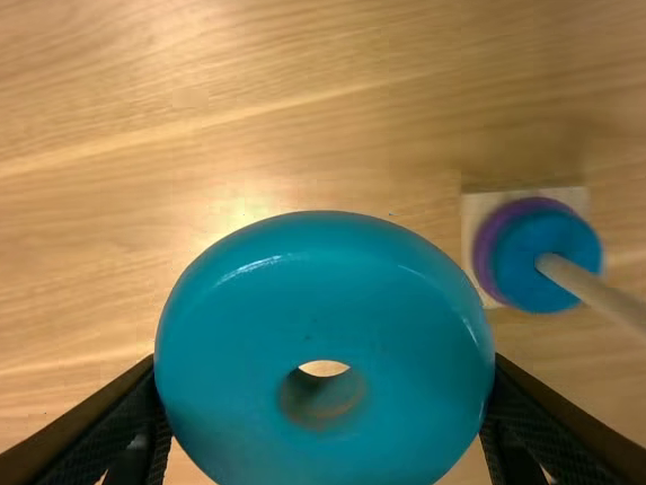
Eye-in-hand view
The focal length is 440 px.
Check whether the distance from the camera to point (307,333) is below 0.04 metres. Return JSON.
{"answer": false}

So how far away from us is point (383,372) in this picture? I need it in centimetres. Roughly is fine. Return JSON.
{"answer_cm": 7}

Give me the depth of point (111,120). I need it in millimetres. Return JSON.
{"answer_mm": 319}

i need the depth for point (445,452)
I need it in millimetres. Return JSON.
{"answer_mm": 80}

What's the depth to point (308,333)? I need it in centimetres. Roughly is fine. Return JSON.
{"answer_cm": 7}

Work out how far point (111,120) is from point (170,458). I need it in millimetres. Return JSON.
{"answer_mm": 288}

